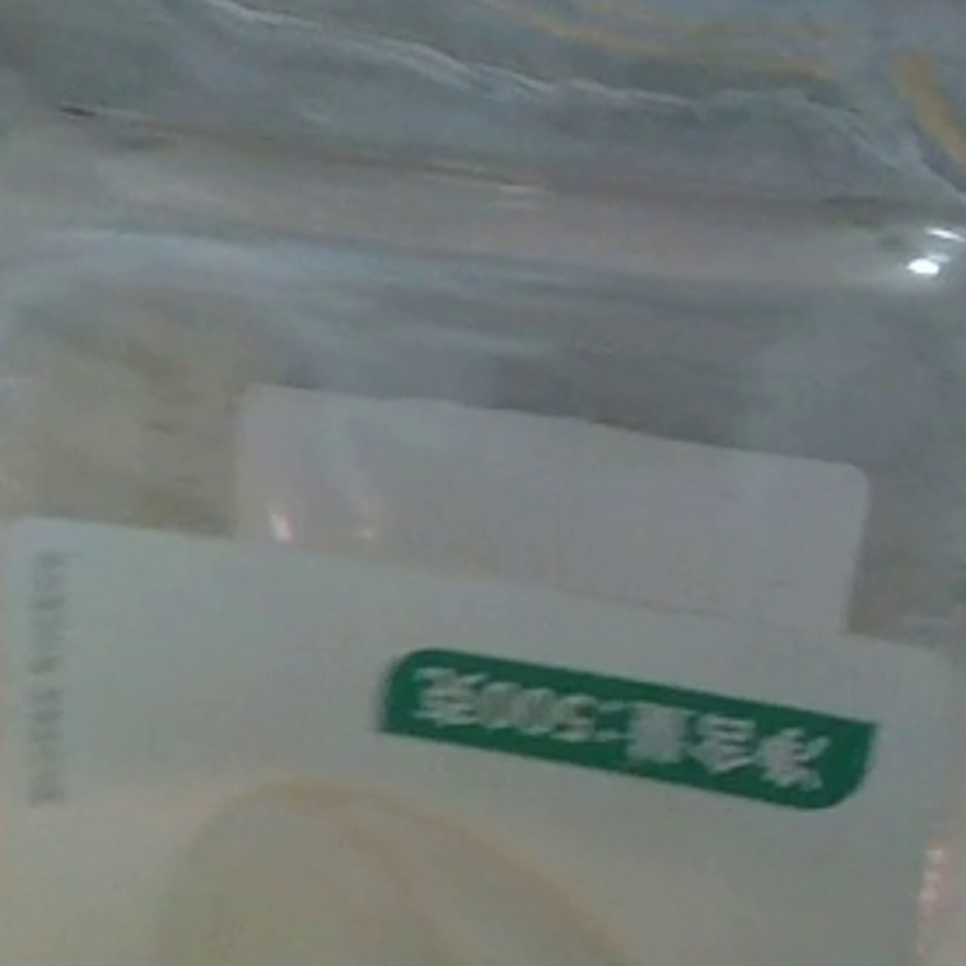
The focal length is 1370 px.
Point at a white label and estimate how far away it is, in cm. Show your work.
Position in the image: (526, 498)
Edge pixels: (241, 451), (856, 554)
Apparent size = sqrt((856 - 241)^2 + (554 - 451)^2) = 624 px
Physical size: about 6.1 cm
Distance from the camera = focal length * physical size / apparent size = 1370 * 6.1 / 624 = 13.4 cm
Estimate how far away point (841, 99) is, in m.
0.124
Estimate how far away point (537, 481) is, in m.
0.134
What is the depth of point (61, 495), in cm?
14.1
